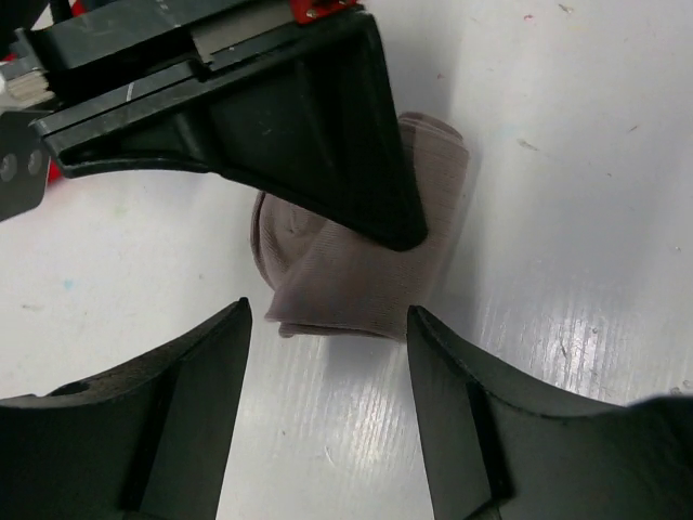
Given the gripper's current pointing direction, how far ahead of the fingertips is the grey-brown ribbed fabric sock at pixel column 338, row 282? approx. 1.7 cm
